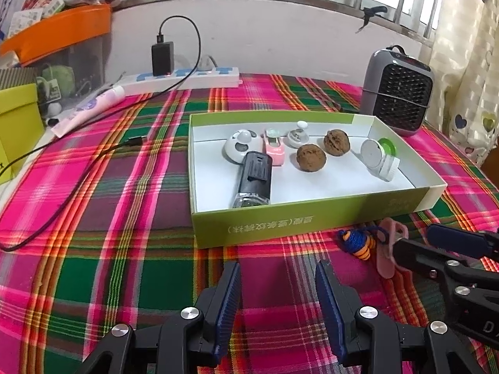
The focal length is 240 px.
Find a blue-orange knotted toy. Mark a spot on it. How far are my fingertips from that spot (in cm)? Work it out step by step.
Where the fingertips would meet: at (277, 268), depth ≈ 13.1 cm
Blue-orange knotted toy: at (356, 242), depth ≈ 16.2 cm
Forward = object depth - fingertip depth = 16.2 - 13.1 = 3.1 cm
Right of the fingertips ≈ 5.6 cm
Down from the fingertips ≈ -0.9 cm
Distance = √(forward² + right² + down²) = √(3.1² + 5.6² + (-0.9)²) = 6.5 cm
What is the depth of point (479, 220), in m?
0.226
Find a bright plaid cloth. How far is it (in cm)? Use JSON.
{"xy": [121, 256], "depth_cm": 14.3}
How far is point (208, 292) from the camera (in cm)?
9.1
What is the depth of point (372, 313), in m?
0.075
